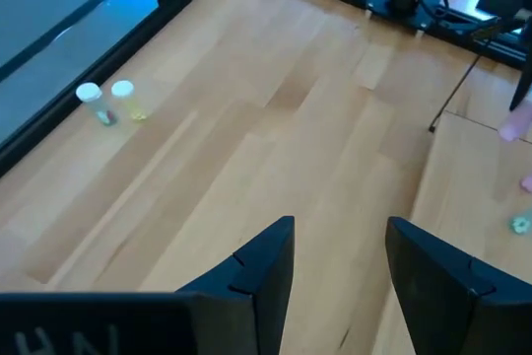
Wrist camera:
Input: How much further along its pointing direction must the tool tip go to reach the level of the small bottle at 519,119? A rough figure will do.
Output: 23 cm
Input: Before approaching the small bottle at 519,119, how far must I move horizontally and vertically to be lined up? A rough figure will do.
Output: right by 20 cm / up by 0 cm
